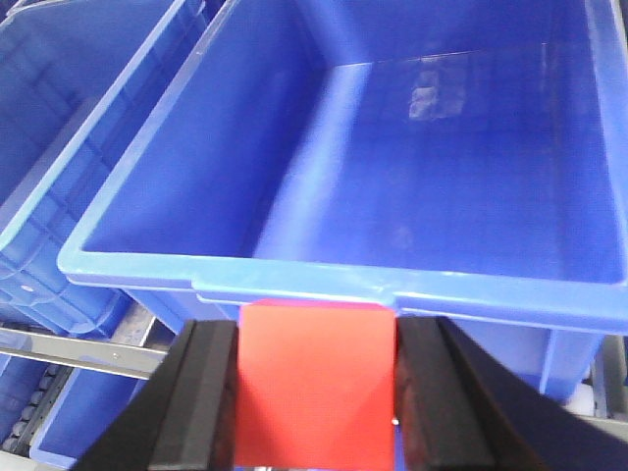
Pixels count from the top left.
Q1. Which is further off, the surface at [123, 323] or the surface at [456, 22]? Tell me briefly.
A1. It would be the surface at [456, 22].

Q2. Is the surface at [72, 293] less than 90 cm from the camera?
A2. yes

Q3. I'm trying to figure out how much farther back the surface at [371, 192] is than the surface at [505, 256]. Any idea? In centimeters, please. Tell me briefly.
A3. by 9.3 cm

